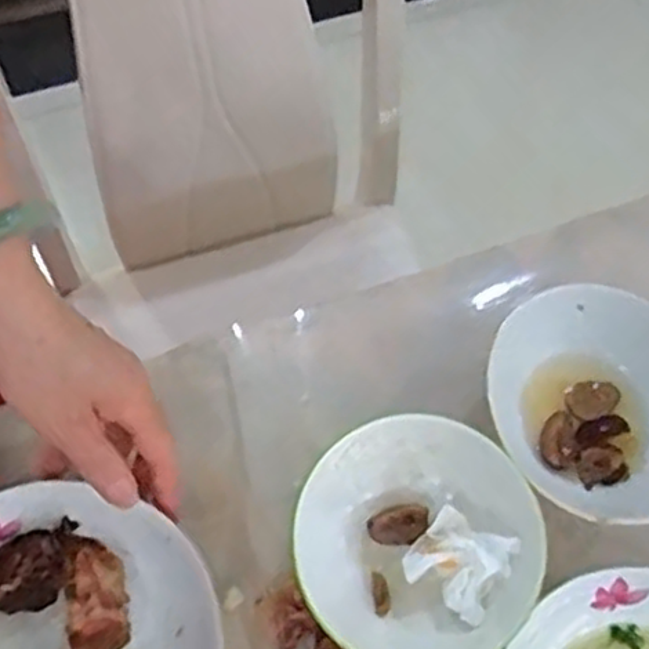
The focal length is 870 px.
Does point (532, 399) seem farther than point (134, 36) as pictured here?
No

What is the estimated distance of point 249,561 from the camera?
491mm

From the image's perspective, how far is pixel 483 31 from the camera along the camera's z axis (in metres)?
1.71

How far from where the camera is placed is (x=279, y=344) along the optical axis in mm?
557

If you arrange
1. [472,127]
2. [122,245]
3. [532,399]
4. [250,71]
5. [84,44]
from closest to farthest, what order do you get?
1. [532,399]
2. [84,44]
3. [250,71]
4. [122,245]
5. [472,127]

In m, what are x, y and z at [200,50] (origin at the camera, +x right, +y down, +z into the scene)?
(-0.105, -0.233, 0.725)

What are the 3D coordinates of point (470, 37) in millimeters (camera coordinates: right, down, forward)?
(293, -577, 1704)

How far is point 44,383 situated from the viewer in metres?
0.42

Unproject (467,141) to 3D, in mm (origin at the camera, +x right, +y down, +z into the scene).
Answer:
(286, -366, 1709)

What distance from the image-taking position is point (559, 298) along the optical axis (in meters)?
0.52

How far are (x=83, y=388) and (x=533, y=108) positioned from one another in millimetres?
1488

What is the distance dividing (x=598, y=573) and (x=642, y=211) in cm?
26.5

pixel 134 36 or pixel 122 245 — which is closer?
pixel 134 36

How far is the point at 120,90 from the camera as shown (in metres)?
0.72

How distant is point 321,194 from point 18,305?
1.749ft

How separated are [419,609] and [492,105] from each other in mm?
1409

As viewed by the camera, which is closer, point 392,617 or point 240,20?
point 392,617

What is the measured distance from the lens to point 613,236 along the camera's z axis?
23.57 inches

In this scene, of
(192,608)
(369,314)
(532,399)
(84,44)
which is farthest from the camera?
(84,44)

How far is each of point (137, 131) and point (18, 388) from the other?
0.40 meters

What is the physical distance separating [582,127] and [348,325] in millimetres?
1343

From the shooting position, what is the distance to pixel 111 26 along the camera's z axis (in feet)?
2.23

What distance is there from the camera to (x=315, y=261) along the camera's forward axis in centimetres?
92.5
